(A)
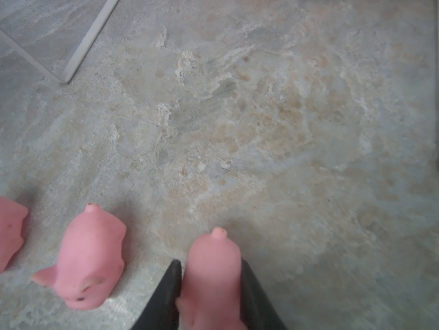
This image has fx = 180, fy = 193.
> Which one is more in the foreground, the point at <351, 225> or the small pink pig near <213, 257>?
The small pink pig near <213, 257> sits closer.
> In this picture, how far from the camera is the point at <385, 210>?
It's roughly 0.106 m from the lens.
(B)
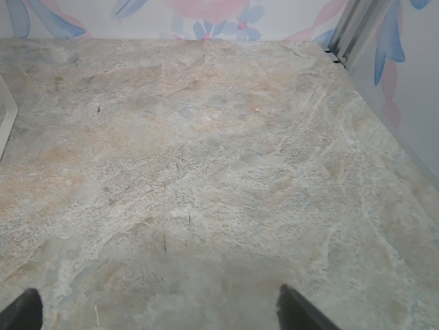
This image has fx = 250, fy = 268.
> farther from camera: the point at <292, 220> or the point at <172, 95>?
The point at <172, 95> is deeper.
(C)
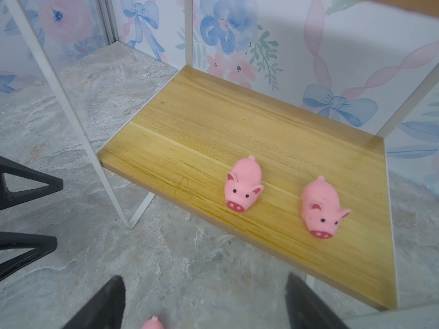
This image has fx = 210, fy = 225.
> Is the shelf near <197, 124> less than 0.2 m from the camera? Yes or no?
No
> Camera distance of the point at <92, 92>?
Estimated at 0.508 m.
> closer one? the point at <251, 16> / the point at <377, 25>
The point at <377, 25> is closer to the camera.
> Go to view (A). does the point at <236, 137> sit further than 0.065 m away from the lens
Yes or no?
Yes
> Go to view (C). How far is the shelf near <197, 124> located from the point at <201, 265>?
It comes to 0.200 m.
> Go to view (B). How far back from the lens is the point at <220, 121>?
The depth is 0.275 m.
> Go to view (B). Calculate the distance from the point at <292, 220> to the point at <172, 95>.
They're about 0.178 m apart.
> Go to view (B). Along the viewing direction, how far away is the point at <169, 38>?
About 0.403 m from the camera.
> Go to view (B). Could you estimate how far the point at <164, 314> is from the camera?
Looks like 0.154 m.
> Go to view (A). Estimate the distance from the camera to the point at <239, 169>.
0.121 m.
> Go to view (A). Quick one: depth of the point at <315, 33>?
Estimated at 0.149 m.
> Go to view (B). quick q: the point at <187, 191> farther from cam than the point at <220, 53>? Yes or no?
No
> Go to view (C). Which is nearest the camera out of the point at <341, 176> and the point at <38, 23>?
Should be the point at <341, 176>.
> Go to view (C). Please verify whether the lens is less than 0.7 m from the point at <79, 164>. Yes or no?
Yes
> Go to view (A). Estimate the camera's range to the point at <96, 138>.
Depth: 0.139 m.
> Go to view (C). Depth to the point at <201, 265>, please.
0.321 m, roughly.
